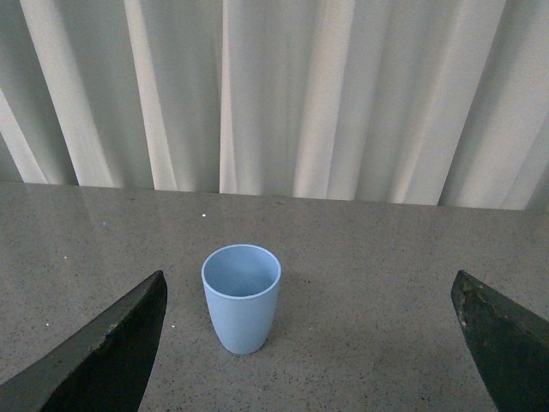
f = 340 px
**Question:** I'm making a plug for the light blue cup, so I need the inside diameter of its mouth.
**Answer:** 0.077 meters.

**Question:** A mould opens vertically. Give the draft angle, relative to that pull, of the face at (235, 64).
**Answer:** 8°.

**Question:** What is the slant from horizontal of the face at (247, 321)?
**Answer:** 82°.

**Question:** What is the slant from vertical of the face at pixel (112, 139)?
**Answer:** 6°.

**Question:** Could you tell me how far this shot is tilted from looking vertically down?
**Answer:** 59°.

